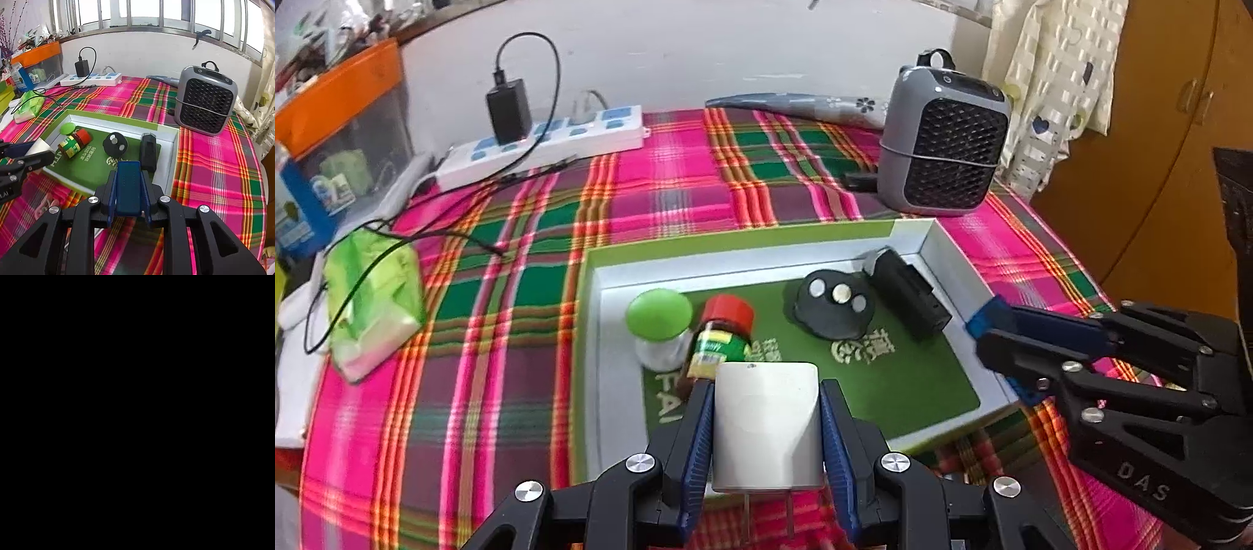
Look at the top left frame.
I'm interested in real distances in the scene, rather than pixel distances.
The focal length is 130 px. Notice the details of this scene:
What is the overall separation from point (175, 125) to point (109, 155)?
15.2 centimetres

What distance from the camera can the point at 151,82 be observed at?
0.441 metres

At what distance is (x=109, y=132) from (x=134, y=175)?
155mm

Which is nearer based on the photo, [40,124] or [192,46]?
[40,124]

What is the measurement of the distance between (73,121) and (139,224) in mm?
252

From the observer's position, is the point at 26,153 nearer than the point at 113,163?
Yes

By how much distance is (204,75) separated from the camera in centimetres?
18.1

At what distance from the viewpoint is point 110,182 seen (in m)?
0.097

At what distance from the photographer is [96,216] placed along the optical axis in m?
0.065

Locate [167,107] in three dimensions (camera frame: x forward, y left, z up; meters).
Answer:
(0.328, -0.078, 0.078)

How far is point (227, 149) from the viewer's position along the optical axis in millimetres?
232

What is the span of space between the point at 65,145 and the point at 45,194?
9.1cm

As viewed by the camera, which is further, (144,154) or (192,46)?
(192,46)

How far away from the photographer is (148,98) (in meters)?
0.358

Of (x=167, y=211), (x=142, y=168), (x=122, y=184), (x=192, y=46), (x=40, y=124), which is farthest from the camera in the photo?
(x=192, y=46)

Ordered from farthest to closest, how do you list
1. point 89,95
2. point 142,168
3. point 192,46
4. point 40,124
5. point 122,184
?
point 192,46, point 89,95, point 40,124, point 142,168, point 122,184

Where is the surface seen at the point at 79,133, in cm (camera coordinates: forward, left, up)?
(20.9, 10.0, 0.7)

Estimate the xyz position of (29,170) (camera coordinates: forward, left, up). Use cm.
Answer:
(9.7, 10.9, -3.3)

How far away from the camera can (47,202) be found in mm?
137

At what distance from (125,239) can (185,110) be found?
233mm

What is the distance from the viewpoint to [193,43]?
1.365 feet

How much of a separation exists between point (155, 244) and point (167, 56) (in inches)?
24.53

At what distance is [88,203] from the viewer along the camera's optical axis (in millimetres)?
71
